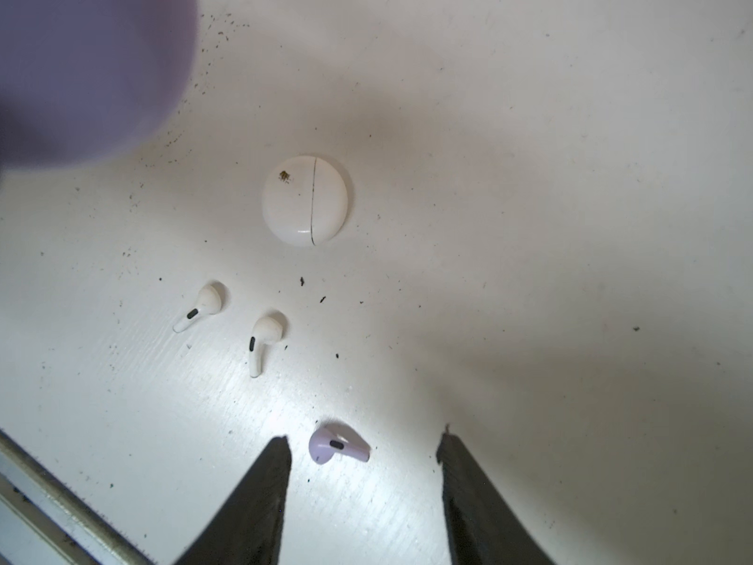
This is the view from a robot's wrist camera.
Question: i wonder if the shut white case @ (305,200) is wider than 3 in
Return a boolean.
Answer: false

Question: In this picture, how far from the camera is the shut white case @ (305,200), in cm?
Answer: ~17.4 cm

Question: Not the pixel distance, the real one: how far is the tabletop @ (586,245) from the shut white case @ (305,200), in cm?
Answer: ~16.2 cm

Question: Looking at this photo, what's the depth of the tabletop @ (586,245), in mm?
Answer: ~183 mm

